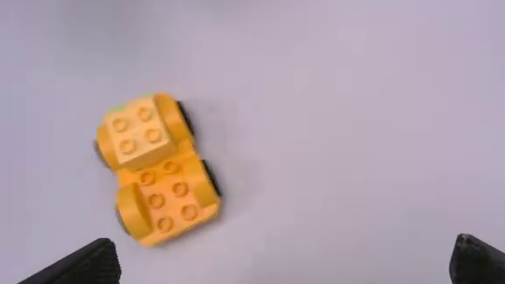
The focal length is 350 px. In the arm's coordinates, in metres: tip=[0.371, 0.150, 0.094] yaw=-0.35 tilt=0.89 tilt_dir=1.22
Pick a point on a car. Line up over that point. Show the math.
Car: pixel (156, 169)
Spot straight below the gripper: (284, 276)
Gap right in the image ~ -0.081 m
Gap up in the image ~ 0.062 m
Image right, in the arm's axes = (cos(yaw), sin(yaw)) = (cos(-0.35), sin(-0.35)) = (0.939, -0.343)
Image up, in the arm's axes = (-sin(yaw), cos(yaw)) = (0.343, 0.939)
Move = gap right * image right + gap up * image up = -0.081 * (0.939, -0.343) + 0.062 * (0.343, 0.939) = (-0.055, 0.086) m
Goal = tip + move = (0.371, 0.150) + (-0.055, 0.086) = (0.316, 0.236) m
Length of the move = sqrt((-0.055)**2 + 0.086**2) = 0.102 m
Lined up before moving (within 0.02 m)? 0.102 >= 0.02, so no
